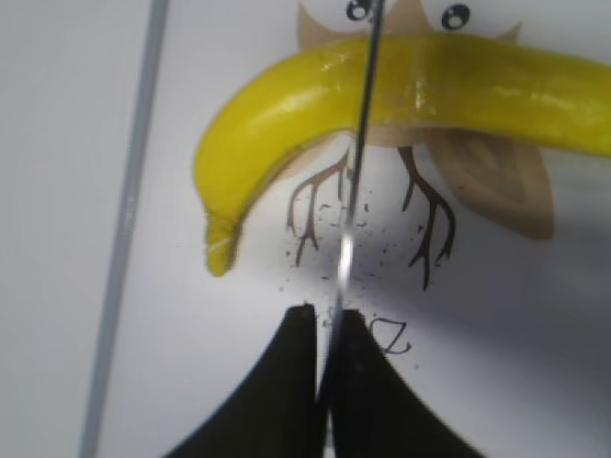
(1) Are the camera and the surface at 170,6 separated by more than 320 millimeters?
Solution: No
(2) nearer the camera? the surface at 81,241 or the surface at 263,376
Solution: The surface at 263,376
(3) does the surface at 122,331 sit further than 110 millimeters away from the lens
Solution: Yes
